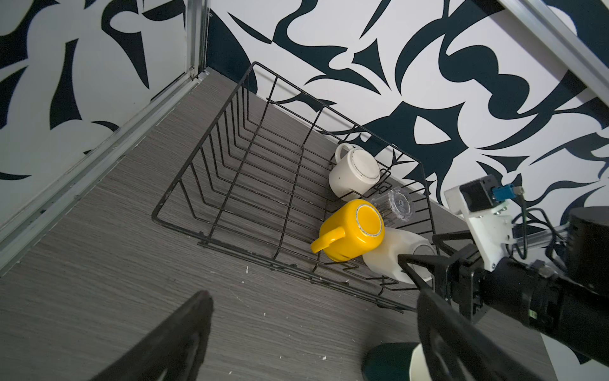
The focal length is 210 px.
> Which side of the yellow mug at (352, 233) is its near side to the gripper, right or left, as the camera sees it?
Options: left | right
left
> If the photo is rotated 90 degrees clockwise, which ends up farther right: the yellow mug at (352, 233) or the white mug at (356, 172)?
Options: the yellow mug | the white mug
the white mug
